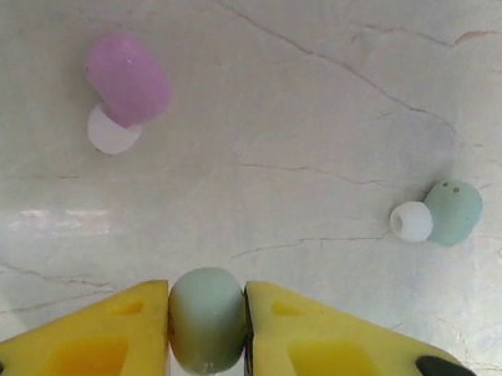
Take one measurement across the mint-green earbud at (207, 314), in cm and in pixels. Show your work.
True span ≈ 1.7 cm
Edge pixels: (205, 268), (211, 373)
Span in the image = √((211 − 205)² + (373 − 268)²) = 105 px
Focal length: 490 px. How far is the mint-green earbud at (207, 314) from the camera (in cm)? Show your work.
Distance = focal length × true span ÷ span in the image = 490 × 1.7 ÷ 105 = 7.9 cm
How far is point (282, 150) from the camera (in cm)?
13.6
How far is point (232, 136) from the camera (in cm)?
13.1
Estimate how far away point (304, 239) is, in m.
0.148
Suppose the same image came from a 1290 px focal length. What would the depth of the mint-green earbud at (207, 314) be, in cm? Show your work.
Distance = focal length × true span ÷ span in the image = 1290 × 1.7 ÷ 105 = 20.9 cm
